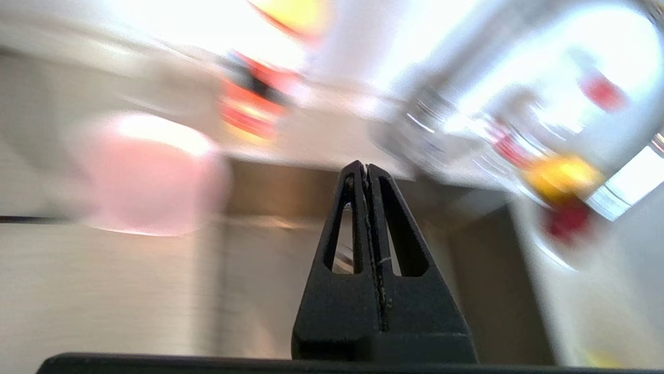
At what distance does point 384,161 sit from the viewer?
1.879 ft

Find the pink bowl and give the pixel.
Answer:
(150, 176)
